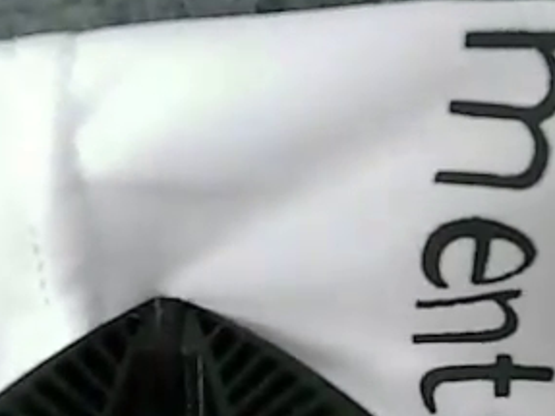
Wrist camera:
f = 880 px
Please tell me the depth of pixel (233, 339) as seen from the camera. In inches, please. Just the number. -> 4.6
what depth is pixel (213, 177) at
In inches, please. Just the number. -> 4.4
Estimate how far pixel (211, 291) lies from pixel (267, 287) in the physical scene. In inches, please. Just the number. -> 0.3
